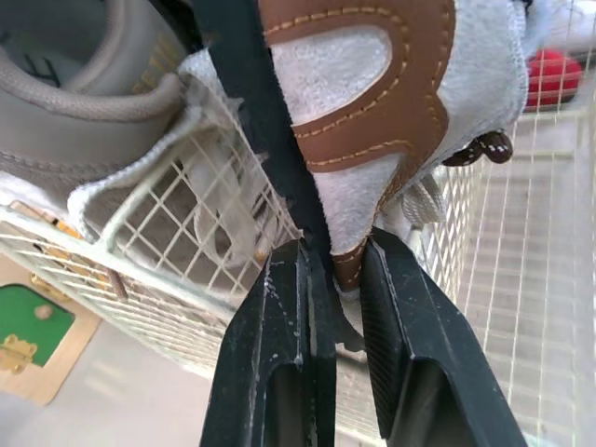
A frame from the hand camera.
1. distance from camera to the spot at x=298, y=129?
Roughly 6.8 cm from the viewpoint.
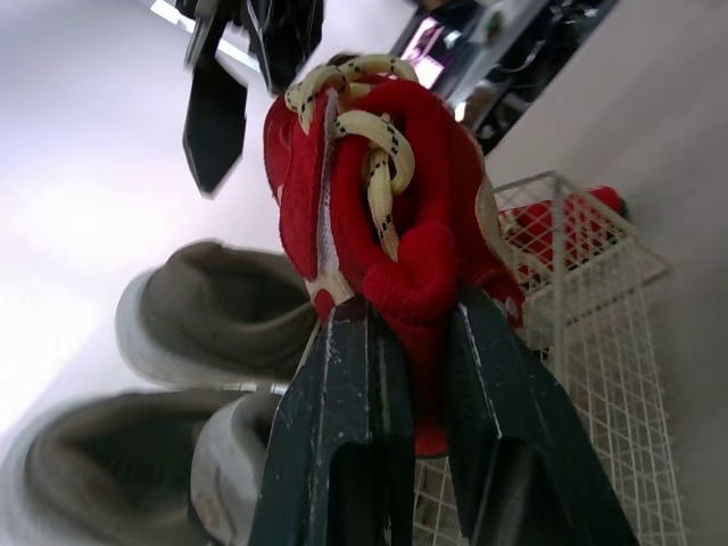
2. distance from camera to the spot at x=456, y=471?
Roughly 7.1 cm from the viewpoint.
